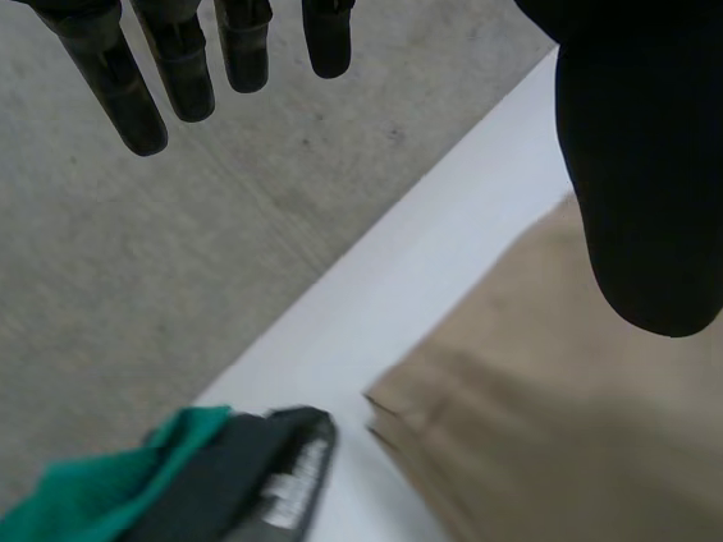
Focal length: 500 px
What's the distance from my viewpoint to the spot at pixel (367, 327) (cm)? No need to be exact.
46 cm.
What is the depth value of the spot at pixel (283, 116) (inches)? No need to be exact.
26 in.
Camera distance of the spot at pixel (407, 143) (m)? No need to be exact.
0.74 m.
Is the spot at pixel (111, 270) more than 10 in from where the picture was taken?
Yes.
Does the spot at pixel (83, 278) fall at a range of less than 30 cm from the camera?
No.
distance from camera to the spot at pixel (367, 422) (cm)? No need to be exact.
34 cm.
